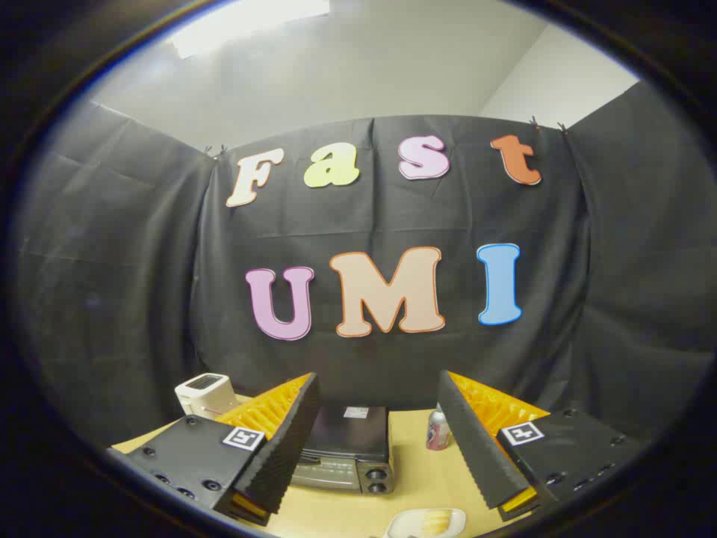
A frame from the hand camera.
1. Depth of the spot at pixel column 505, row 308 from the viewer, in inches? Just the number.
26.4
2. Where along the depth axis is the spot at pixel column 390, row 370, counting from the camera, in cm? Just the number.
72.6
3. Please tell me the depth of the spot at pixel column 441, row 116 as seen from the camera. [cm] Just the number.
80.1
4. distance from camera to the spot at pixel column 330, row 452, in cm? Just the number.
30.0
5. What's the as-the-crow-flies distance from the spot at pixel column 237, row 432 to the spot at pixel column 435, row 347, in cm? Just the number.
73.6
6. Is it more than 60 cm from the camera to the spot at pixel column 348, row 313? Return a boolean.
true
